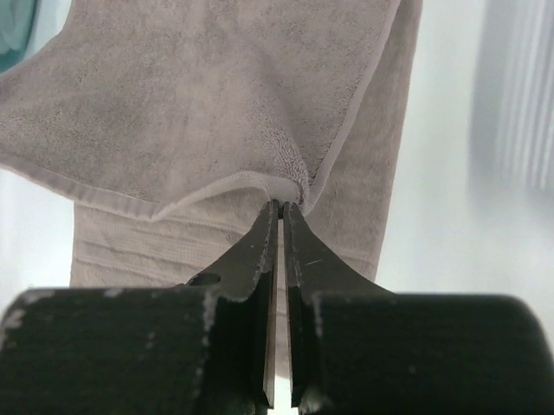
From the viewpoint of this photo, the spot at (502, 196) is 26.9 centimeters away.
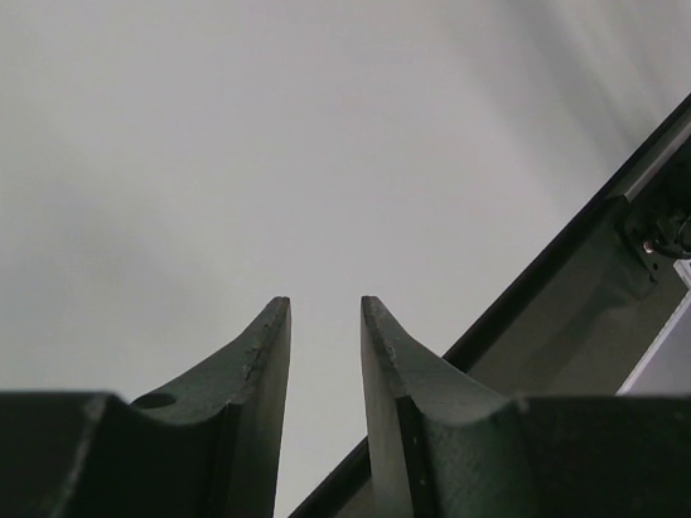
From the viewpoint of this photo, the spot at (663, 8) is 50.8 centimeters away.
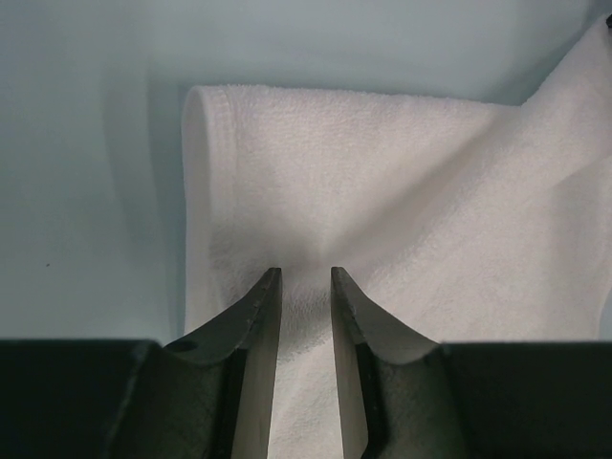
From the viewpoint of this photo, the spot at (360, 414) is 6.7 centimeters away.
